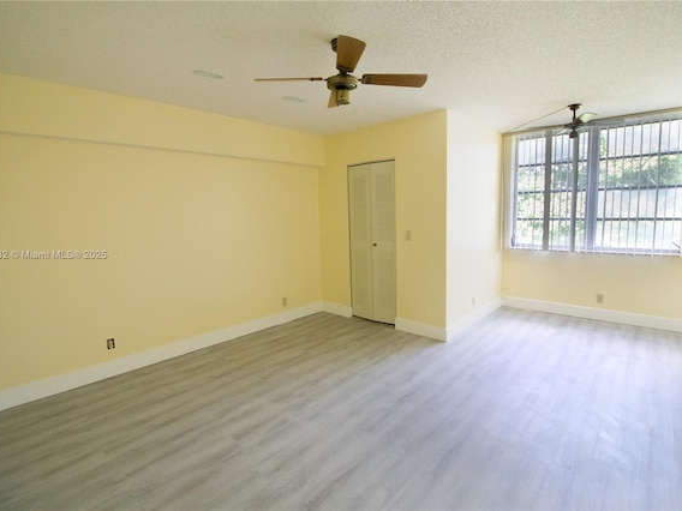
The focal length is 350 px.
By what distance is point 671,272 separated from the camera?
173 inches

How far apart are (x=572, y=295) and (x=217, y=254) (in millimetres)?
4902

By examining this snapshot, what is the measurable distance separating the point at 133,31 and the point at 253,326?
3.48 meters

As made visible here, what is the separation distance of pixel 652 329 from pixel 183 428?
17.9 ft

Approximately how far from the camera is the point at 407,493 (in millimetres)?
2004

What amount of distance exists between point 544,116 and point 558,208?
1.33m

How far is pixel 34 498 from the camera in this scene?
2.03m

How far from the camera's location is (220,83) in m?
3.11

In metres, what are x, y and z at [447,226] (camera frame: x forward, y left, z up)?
(4.19, -1.25, 0.35)

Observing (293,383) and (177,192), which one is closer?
(293,383)

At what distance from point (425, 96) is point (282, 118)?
172 centimetres

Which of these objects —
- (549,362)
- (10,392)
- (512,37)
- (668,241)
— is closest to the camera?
(512,37)

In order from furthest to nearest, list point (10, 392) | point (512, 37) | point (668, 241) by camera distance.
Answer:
point (668, 241)
point (10, 392)
point (512, 37)

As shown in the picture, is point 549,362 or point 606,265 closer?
point 549,362

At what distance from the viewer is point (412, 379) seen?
3351mm

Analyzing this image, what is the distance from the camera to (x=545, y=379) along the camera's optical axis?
3.30m

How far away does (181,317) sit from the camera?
4.06 m

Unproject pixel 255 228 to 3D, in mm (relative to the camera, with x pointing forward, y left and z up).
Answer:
(4761, 1162, 363)

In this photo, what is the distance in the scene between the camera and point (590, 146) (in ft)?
15.4

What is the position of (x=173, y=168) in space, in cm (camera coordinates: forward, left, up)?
(391, 186, 96)

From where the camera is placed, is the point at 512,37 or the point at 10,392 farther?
the point at 10,392

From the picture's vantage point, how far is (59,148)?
10.4 ft

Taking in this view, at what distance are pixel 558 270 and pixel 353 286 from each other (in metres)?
2.98
